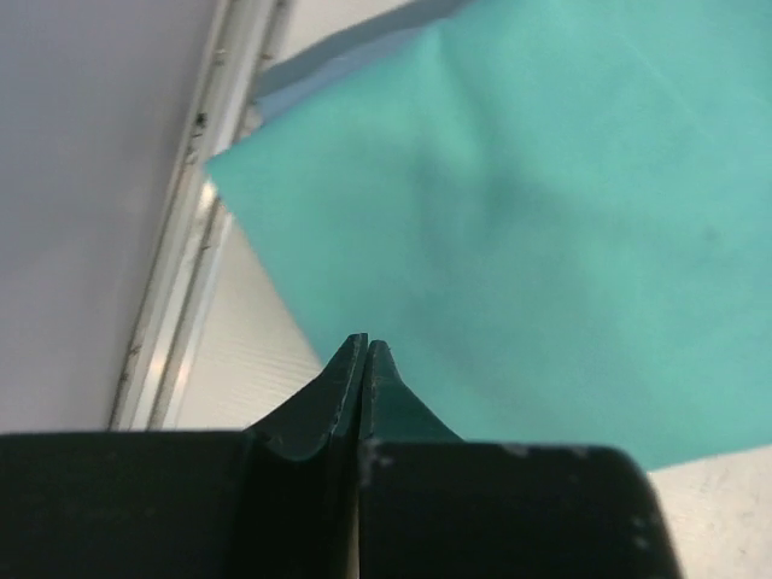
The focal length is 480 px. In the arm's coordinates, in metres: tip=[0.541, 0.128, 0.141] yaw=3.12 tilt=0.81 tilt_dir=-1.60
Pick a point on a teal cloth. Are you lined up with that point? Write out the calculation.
Teal cloth: pixel (526, 199)
Where the gripper would land if lowered straight down: (373, 324)
Error right in the picture ≈ 0.060 m
Error up in the picture ≈ 0.051 m
Picture right, in the arm's axes = (cos(yaw), sin(yaw)) = (cos(3.12), sin(3.12)) = (-1.000, 0.022)
Picture up, in the arm's axes = (-sin(yaw), cos(yaw)) = (-0.022, -1.000)
Move = error right × picture right + error up × picture up = 0.060 × (-1.000, 0.022) + 0.051 × (-0.022, -1.000) = (-0.061, -0.050) m
Goal = tip + move = (0.541, 0.128) + (-0.061, -0.050) = (0.480, 0.078) m
Distance to move = √((-0.061)² + (-0.050)²) = 0.079 m
Lined up (within 0.02 m)? 0.079 ≥ 0.02, so no
